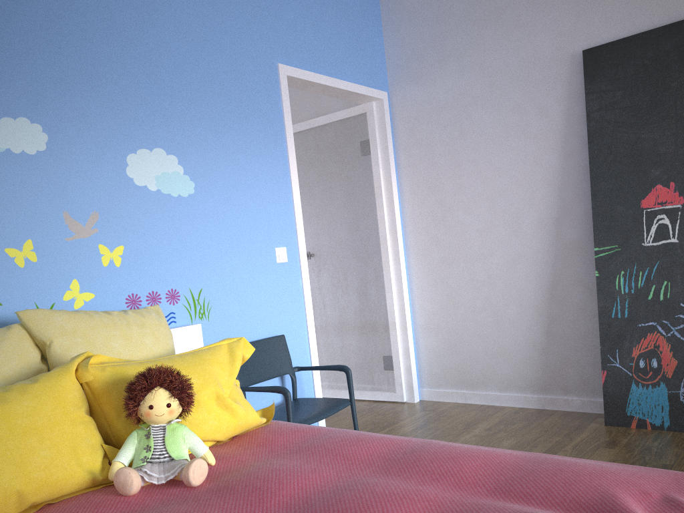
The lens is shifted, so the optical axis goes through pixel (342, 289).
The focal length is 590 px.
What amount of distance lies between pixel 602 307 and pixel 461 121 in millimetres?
1440

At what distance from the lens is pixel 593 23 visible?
3.19 meters

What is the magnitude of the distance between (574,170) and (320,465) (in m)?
2.47

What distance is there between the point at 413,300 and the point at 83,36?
8.36 feet

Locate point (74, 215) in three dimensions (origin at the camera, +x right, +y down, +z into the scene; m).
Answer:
(-1.05, -0.29, 2.31)

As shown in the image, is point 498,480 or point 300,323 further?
point 300,323

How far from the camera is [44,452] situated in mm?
1501

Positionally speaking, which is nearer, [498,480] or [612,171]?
[498,480]

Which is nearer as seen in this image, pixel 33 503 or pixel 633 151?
pixel 33 503

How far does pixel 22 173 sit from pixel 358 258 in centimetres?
241

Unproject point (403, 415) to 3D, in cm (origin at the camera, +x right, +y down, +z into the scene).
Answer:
(39, 81, 378)

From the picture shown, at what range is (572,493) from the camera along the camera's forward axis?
1269mm

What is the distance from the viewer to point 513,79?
349 centimetres

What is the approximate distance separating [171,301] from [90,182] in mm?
601

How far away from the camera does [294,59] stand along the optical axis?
3.34 metres

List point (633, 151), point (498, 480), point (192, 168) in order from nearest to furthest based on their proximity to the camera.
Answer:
point (498, 480) < point (192, 168) < point (633, 151)

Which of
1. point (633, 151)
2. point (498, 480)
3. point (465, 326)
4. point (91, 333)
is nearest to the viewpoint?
point (498, 480)

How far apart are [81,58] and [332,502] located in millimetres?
2026

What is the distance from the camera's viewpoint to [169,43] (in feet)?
8.86

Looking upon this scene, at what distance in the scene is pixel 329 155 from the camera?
168 inches

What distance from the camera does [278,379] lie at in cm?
310

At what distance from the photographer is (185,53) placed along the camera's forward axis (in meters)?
2.76

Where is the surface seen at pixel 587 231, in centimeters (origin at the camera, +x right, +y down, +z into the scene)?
(138, -32, 332)
